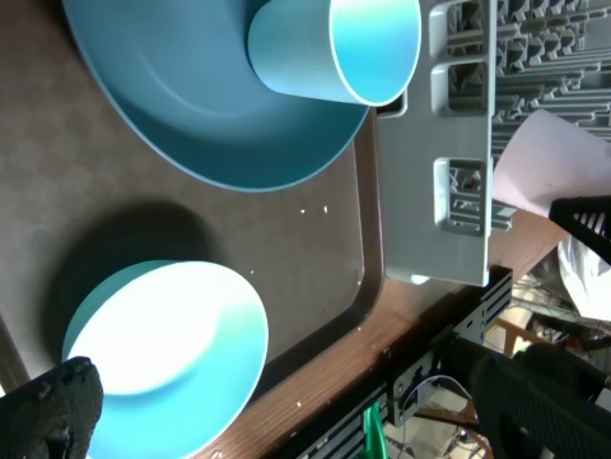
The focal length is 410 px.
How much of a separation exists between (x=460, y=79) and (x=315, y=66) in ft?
0.485

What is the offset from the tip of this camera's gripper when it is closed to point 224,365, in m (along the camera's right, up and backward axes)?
(-0.047, -0.055, -0.175)

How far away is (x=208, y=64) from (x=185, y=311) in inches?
6.05

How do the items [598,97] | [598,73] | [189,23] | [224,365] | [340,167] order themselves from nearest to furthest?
[189,23]
[224,365]
[340,167]
[598,97]
[598,73]

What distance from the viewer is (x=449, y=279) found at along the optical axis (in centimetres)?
36.8

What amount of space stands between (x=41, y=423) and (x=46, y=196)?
0.533 ft

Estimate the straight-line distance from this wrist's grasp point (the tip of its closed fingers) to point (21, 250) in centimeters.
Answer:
17.2

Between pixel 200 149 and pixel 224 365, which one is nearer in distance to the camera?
pixel 200 149

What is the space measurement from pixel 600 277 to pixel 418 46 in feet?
3.568

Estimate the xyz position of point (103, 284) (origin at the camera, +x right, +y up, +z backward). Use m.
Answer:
(-0.110, -0.030, -0.218)

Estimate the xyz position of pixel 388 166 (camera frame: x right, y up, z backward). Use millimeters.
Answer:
(73, 55, -369)

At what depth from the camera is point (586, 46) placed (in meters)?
0.634

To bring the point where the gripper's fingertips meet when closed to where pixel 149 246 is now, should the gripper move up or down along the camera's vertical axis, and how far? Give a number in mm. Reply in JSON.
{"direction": "up", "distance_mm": 24}

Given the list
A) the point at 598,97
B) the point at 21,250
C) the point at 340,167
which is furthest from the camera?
the point at 598,97

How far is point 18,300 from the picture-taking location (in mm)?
201

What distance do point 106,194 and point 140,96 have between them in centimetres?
5.6

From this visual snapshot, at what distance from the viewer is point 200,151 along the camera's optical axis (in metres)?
0.240

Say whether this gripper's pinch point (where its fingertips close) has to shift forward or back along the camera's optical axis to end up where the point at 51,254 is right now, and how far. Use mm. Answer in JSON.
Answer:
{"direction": "forward", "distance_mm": 113}

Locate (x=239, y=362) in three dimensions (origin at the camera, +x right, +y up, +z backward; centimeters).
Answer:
(-4.3, -8.6, -26.6)

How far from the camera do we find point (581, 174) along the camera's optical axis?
0.299m

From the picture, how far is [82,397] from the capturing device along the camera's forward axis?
0.085m

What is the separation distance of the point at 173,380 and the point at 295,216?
146mm

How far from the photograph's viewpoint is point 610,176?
295 mm

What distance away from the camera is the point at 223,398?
26.1 centimetres

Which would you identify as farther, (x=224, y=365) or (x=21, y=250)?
(x=224, y=365)

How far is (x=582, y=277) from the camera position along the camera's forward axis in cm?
109.7

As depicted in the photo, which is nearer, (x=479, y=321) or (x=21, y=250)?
(x=21, y=250)
